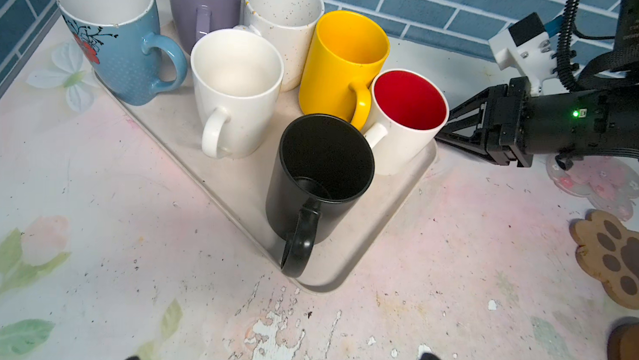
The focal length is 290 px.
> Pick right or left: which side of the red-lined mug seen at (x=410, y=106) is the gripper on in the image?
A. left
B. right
A
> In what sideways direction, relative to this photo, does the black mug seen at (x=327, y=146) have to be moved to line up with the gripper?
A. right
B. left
B
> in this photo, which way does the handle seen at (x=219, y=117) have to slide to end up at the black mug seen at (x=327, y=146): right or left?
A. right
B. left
A
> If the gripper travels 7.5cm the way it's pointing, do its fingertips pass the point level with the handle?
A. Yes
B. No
B
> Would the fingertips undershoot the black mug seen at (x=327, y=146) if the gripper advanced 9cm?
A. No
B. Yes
B
